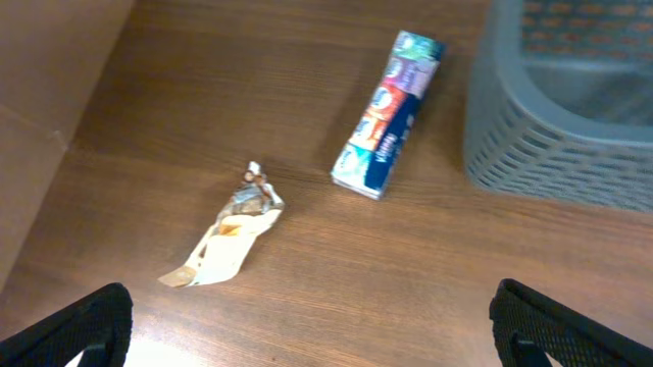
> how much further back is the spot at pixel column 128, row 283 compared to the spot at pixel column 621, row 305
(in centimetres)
8 cm.
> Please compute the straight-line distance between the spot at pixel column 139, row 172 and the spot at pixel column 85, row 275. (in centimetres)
18 cm.
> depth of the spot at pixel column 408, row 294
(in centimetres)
46 cm.
